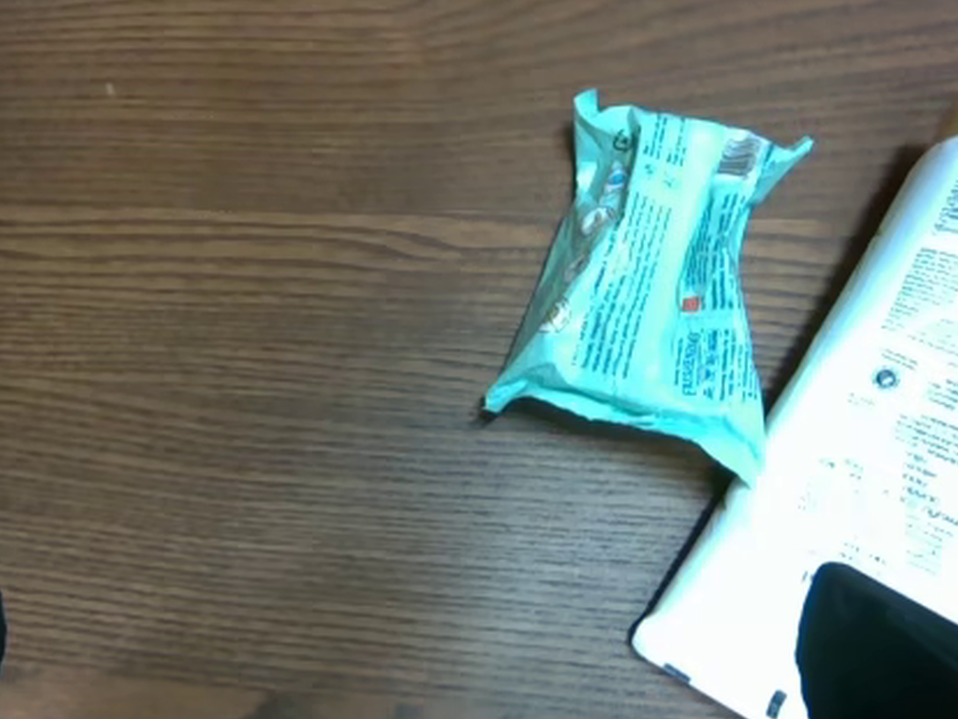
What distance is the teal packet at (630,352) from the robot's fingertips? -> 14.6 cm
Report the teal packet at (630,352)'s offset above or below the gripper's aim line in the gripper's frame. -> down 2.7 cm
